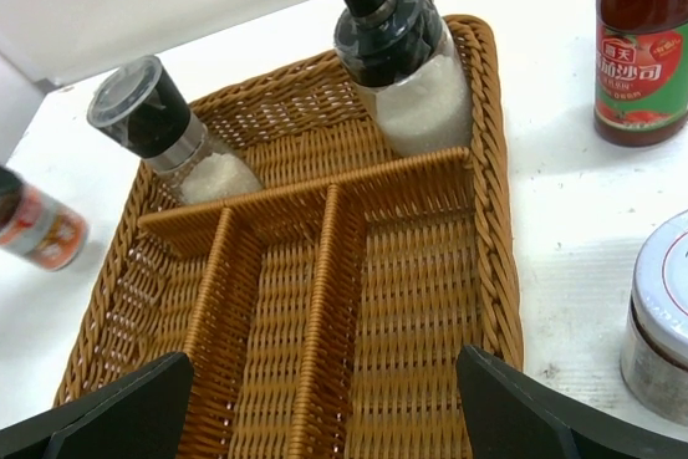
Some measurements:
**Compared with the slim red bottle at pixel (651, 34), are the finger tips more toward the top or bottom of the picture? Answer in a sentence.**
The finger tips are nearer the bottom of the picture than the slim red bottle at pixel (651, 34).

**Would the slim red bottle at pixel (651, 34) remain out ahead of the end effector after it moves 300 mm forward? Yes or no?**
No

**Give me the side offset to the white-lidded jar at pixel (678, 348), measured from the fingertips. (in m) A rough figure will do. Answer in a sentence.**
The lateral shift required before the jaws line up with the white-lidded jar at pixel (678, 348) is 0.12 m right.

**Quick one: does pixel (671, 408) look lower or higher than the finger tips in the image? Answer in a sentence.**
In the image, pixel (671, 408) appears lower than the finger tips.

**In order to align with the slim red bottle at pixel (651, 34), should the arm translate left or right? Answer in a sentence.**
To reach the slim red bottle at pixel (651, 34), the hand has to go right.

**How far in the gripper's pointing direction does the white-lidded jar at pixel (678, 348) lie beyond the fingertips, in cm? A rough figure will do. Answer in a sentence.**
Along the tool axis, the white-lidded jar at pixel (678, 348) sits beyond the tool tip by 1 cm.

